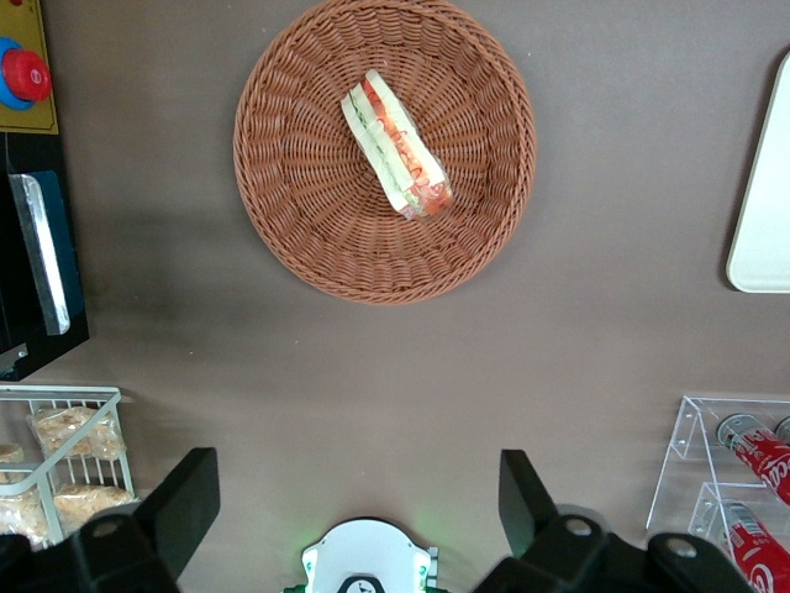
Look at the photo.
<question>3 inches: is the sandwich wider than that? (yes/no)</question>
<answer>No</answer>
<question>Find the real distance, not the image one, between the round reddish-brown basket @ (296, 185) and the sandwich @ (395, 146).</question>
<answer>6 inches</answer>
